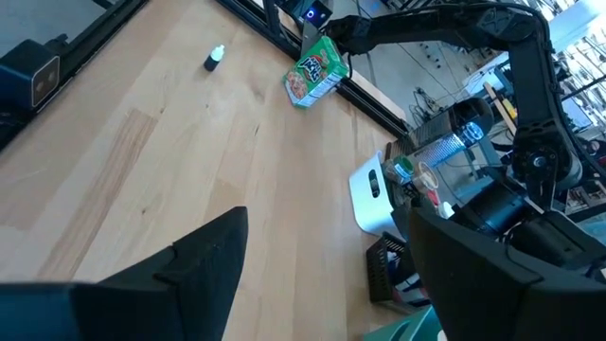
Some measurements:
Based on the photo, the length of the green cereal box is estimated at 13 cm.
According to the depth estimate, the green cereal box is 58 cm from the camera.
